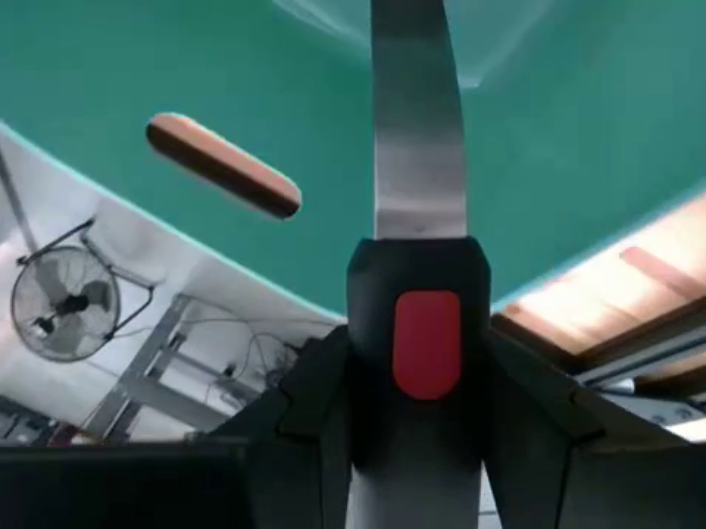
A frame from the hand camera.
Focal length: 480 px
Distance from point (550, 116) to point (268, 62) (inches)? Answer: 4 inches
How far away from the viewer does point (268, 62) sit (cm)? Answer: 20 centimeters
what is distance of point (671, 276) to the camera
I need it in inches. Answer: 11 inches
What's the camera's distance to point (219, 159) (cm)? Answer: 31 centimeters
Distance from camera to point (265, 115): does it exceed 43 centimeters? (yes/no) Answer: no
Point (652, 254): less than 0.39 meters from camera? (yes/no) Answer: yes
